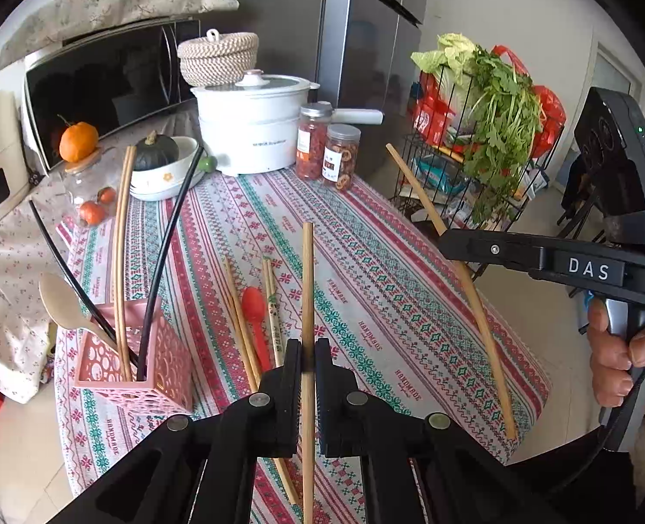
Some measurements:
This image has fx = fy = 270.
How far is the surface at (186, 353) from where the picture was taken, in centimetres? 23.3 centimeters
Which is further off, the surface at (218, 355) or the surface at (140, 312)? the surface at (218, 355)
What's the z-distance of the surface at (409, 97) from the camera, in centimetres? 121.7 centimeters
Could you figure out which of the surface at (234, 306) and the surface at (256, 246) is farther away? the surface at (256, 246)
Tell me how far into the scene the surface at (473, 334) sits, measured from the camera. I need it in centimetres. 29.4 centimeters
